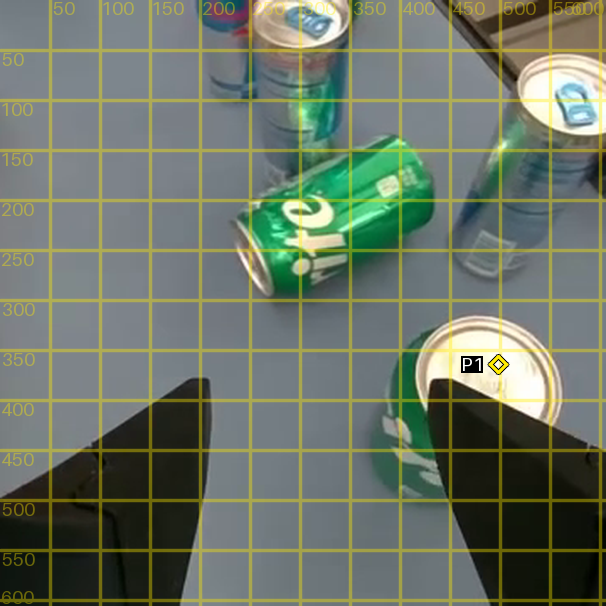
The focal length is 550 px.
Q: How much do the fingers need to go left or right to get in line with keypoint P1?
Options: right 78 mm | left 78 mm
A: right 78 mm
